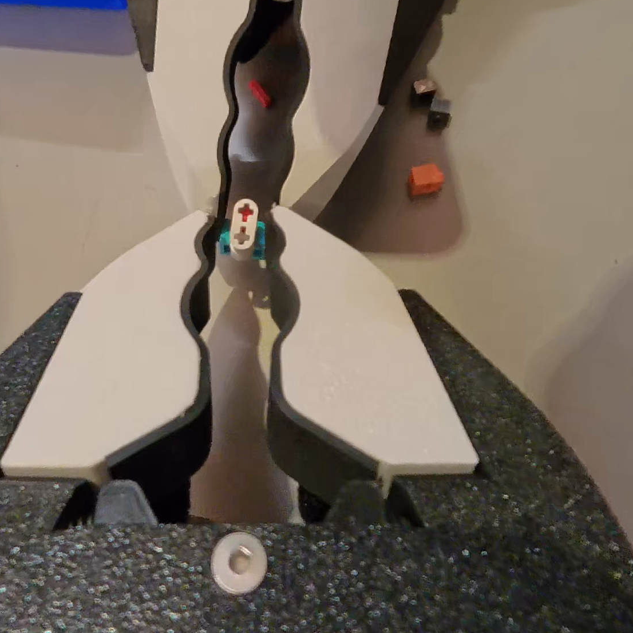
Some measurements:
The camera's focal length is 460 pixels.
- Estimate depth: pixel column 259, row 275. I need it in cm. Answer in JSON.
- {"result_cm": 17.7}
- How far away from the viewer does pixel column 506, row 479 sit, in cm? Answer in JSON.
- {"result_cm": 7.1}
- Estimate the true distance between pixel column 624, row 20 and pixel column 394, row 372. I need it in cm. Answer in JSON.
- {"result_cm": 21.3}
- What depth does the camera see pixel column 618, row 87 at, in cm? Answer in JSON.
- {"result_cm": 19.2}
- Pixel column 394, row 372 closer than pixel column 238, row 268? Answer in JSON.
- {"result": true}
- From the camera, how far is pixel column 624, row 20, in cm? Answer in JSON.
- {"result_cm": 20.0}
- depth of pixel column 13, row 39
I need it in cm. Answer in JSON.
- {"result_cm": 21.4}
